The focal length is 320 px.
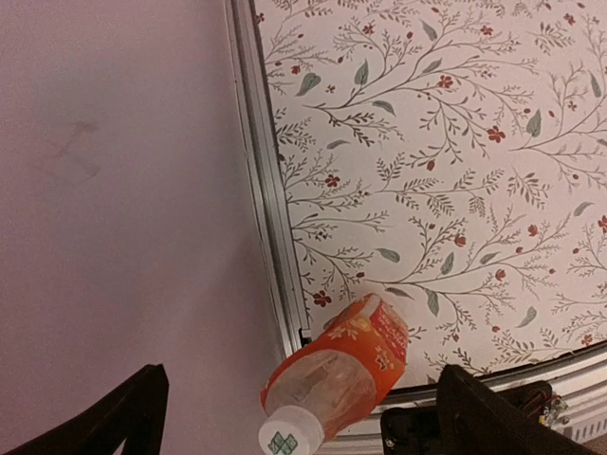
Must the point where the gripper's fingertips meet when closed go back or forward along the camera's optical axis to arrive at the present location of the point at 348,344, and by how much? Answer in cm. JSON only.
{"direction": "forward", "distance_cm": 9.0}

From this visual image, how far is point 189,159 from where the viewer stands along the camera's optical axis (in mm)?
283

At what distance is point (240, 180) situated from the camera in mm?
370

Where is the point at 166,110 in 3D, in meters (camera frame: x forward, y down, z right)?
(0.258, -0.100, -0.119)

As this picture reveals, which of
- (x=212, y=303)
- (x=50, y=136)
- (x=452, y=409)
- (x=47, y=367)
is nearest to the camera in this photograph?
(x=452, y=409)

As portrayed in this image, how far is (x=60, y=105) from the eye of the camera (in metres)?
0.153

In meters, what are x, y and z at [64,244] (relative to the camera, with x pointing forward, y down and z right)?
(0.149, 0.012, -0.133)

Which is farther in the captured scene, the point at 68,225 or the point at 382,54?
the point at 382,54

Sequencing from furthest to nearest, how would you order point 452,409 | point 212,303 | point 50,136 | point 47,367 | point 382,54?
point 382,54, point 212,303, point 50,136, point 47,367, point 452,409

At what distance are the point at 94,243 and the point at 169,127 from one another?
13.2 centimetres

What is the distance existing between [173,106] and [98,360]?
22.0cm

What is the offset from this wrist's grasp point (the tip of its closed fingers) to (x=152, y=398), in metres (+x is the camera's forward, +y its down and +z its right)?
(-0.011, 0.002, -0.046)

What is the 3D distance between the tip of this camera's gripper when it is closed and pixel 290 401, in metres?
0.087

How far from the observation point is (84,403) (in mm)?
134

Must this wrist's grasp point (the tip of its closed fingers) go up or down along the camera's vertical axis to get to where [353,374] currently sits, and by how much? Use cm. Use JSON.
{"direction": "down", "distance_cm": 3.7}

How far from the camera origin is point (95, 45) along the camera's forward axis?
0.179 metres

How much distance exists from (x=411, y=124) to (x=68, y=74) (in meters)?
0.303

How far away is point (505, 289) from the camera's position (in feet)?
0.909

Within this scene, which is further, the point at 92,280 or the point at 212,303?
the point at 212,303

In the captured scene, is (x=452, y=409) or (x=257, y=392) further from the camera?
(x=257, y=392)

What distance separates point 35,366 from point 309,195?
0.284 metres

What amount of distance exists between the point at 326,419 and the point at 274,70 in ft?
1.150

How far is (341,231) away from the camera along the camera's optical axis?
1.074 feet

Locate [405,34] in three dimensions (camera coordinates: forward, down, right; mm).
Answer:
(306, -211, 117)

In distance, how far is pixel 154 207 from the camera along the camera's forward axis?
9.04 inches

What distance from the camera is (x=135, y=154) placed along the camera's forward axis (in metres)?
0.218

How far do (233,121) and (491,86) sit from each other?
0.301m
